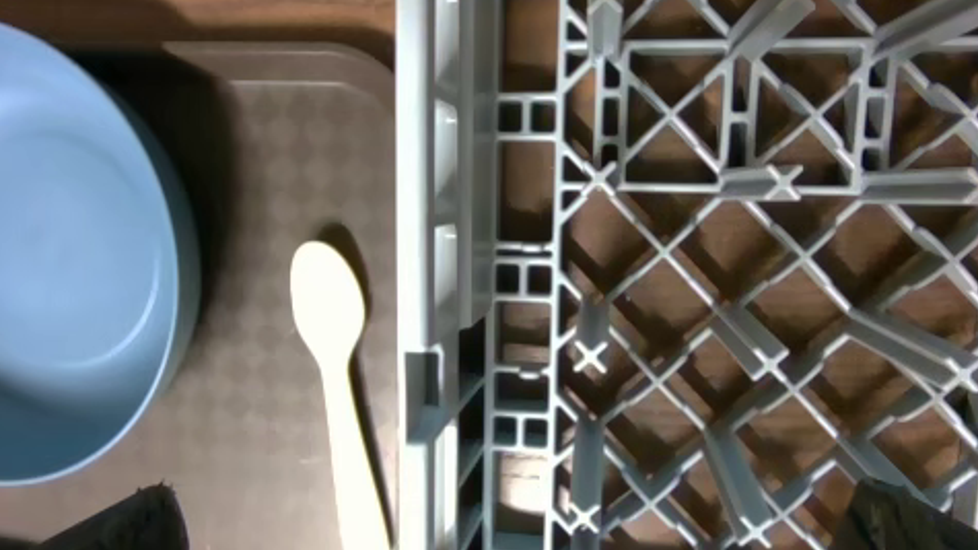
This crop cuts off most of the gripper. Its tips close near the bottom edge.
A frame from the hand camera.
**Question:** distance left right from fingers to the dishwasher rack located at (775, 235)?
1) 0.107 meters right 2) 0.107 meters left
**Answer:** 1) 0.107 meters right

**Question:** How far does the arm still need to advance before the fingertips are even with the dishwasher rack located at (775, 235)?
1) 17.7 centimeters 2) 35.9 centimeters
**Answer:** 1) 17.7 centimeters

